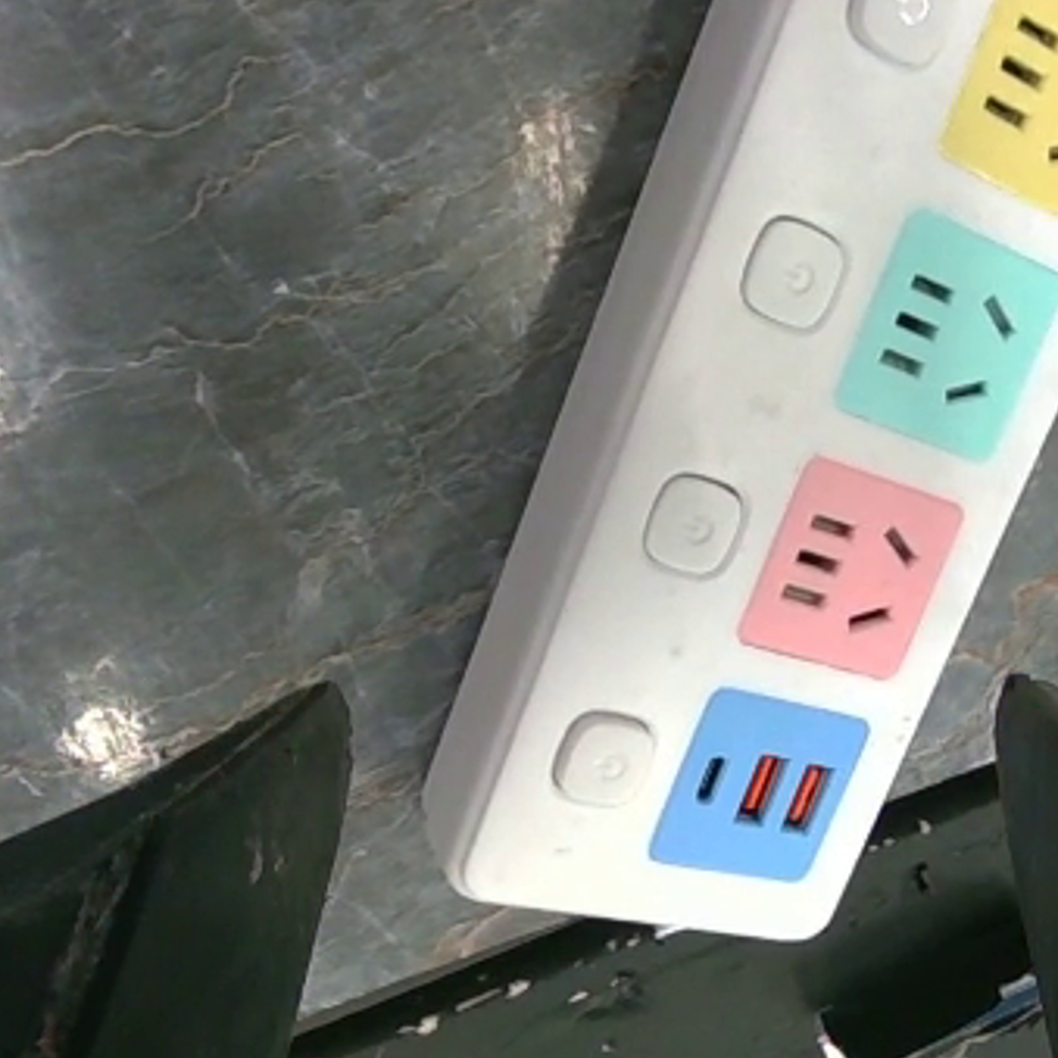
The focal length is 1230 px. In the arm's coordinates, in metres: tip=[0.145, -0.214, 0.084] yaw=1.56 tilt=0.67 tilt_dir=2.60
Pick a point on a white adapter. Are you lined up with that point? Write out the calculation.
White adapter: at (972, 4)
Where the gripper would land if lowered straight down: (560, 596)
Gap right in the image ≈ 0.066 m
Gap up in the image ≈ 0.087 m
Image right, in the arm's axes = (cos(yaw), sin(yaw)) = (cos(1.56), sin(1.56)) = (0.011, 1.000)
Image up, in the arm's axes = (-sin(yaw), cos(yaw)) = (-1.000, 0.011)
Move = gap right × image right + gap up × image up = 0.066 × (0.011, 1.000) + 0.087 × (-1.000, 0.011) = (-0.086, 0.067) m
New position = tip + move = (0.145, -0.214) + (-0.086, 0.067) = (0.059, -0.147) m
Distance to move = √((-0.086)² + 0.067²) = 0.109 m
Lined up (within 0.02 m)? 0.109 ≥ 0.02, so no
